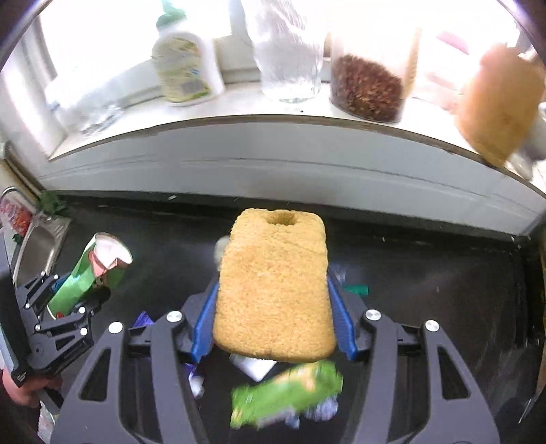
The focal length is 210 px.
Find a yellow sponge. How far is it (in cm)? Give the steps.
Location: (273, 283)
Opposite edges: (219, 283), (327, 287)
Size in the image = √((327 − 219)² + (287 − 283)²) = 108 px
True size ≈ 5.6 cm
Distance = focal length × true size / size in the image = 210 × 5.6 / 108 = 10.9 cm
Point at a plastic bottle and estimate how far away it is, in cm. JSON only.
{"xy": [184, 68], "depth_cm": 16.1}
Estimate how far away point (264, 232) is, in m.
0.129
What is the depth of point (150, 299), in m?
0.270
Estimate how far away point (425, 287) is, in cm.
24.2
